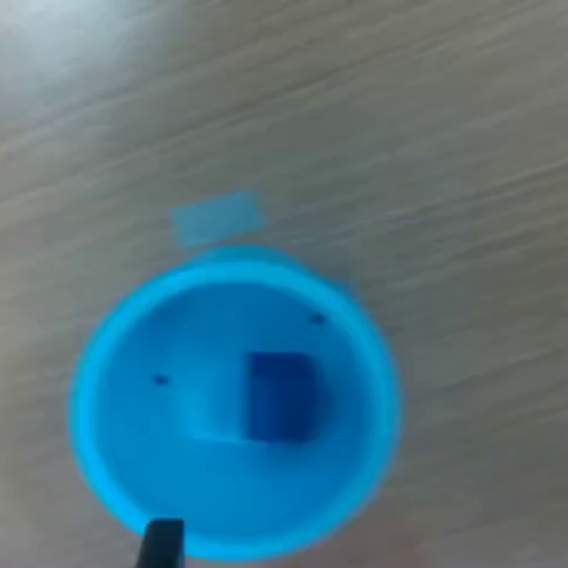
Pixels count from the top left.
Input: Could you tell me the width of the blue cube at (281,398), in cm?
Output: Somewhere near 2.7 centimetres.
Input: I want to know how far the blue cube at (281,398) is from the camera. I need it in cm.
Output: The depth is 26.8 centimetres.
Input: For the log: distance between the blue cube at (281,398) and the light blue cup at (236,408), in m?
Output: Best guess: 0.032 metres.
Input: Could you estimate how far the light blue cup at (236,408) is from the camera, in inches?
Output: Looks like 11.5 inches.
